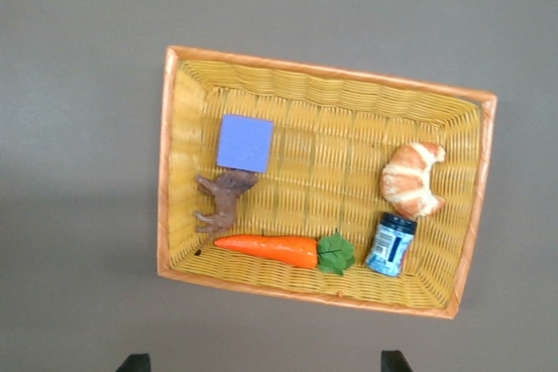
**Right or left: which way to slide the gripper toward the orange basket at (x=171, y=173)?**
Left.

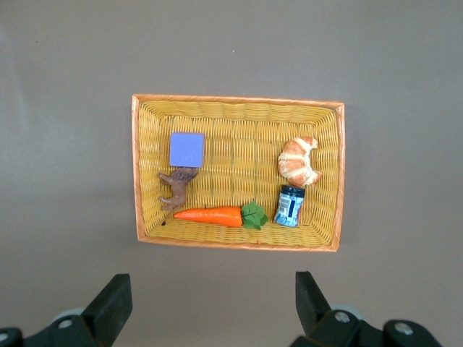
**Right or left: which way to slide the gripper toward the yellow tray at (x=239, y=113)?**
Right.

